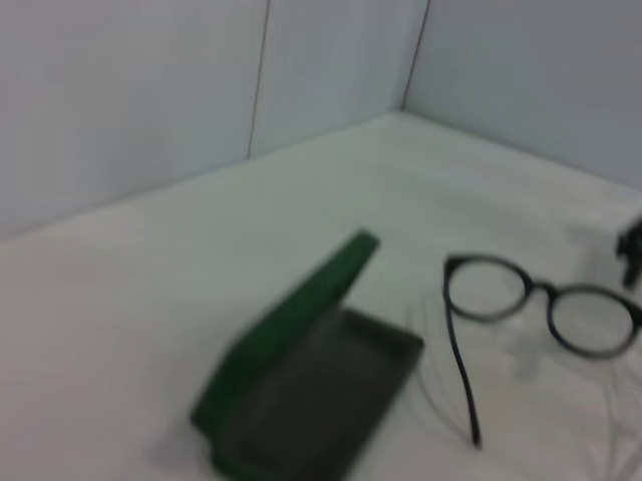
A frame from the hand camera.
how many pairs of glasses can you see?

there's one pair of glasses.

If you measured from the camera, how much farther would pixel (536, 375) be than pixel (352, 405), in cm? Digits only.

6.9

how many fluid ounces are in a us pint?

there are 16 fluid ounces in a us pint.

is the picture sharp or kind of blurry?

it's pretty blurry, with soft edges all over.

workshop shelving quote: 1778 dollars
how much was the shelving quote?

the shelving quote was 1778 dollars.

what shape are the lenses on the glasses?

round

